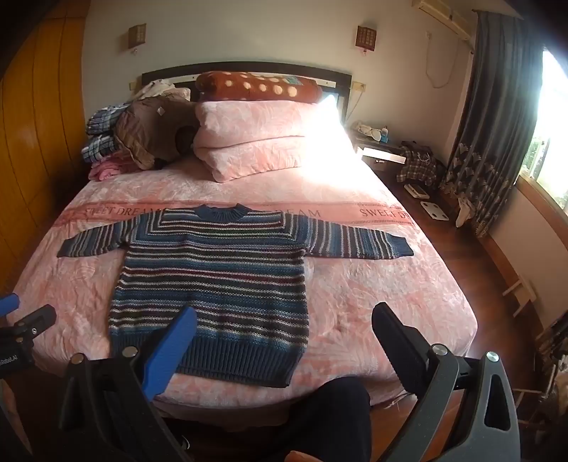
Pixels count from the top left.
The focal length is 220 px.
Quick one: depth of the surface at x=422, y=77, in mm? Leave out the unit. 1487
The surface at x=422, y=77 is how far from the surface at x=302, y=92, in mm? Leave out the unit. 1919
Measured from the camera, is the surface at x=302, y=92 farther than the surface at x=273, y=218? Yes
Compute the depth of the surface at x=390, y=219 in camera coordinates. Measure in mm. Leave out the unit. 815
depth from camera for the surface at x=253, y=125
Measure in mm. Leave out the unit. 769
